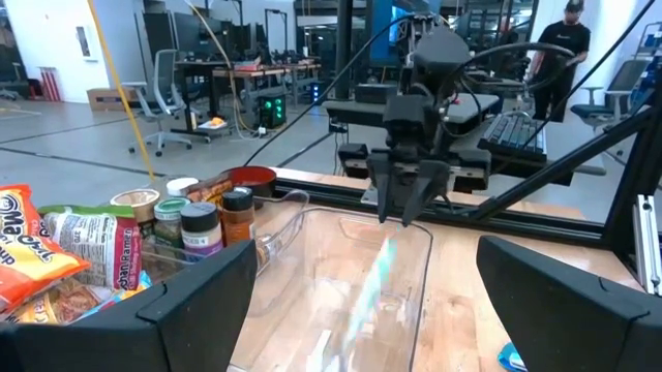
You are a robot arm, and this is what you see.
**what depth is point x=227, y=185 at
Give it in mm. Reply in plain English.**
Around 499 mm.

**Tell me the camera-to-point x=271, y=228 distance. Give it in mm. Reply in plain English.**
The depth is 609 mm.

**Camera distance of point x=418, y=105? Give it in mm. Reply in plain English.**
Depth: 361 mm.

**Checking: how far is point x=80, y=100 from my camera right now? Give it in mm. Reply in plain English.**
I'd estimate 5995 mm.

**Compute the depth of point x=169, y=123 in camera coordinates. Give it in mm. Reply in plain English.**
About 4553 mm from the camera.

